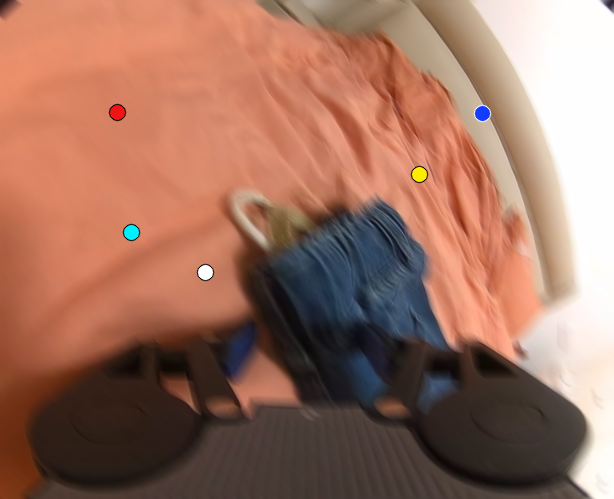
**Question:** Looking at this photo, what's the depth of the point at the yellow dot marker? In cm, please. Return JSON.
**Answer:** {"answer_cm": 58.0}

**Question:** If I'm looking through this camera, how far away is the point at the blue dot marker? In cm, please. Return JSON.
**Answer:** {"answer_cm": 94.6}

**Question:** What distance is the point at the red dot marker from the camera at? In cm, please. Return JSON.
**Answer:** {"answer_cm": 10.3}

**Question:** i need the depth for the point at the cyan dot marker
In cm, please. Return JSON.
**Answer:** {"answer_cm": 9.8}

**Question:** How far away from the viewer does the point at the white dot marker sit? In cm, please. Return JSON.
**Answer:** {"answer_cm": 12.6}

